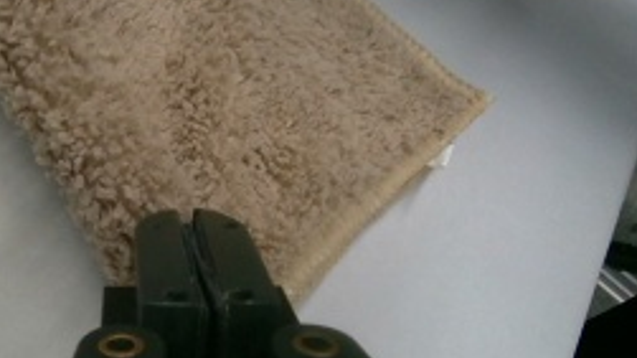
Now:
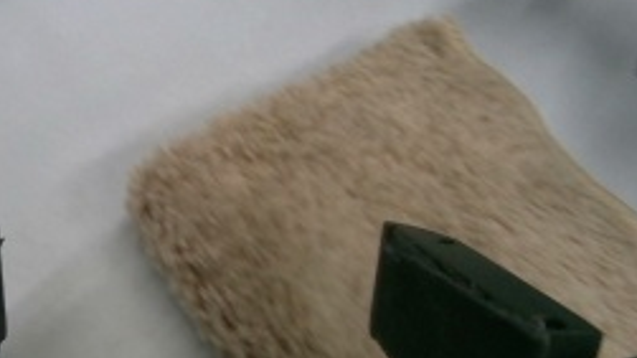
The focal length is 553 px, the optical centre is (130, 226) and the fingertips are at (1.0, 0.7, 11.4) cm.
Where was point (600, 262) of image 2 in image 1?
[340, 43]
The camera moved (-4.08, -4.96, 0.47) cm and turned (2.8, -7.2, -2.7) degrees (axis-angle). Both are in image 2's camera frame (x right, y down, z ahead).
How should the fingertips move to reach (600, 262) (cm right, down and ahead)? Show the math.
In image 1: (340, 43)
Lens distortion: small
Without the rotation = (340, 43) rotated by (-2.8, 7.2, 2.7) degrees = (428, 75)
Disparity in y = 75 - 262 = -187 px
Pixels from centre = 75 - 226 = -151 px
Depth = (focal length * move down - pixels from centre * move ahead) / disparity = (553 * (-4.96) - (-151) * 0.47) / (-187) = (-2742.88 - (-70.97)) / (-187) = -2671.91 / (-187) = 14.3 cm
Right of the camera ≈ 12.3 cm
Down from the camera ≈ 1.0 cm
Offset = (right, down, depth) - fingertips = (12.3, 1.0, 14.3) - (1.0, 0.7, 11.4) = (11.3, 0.3, 2.9) cm
Between the fingers? no
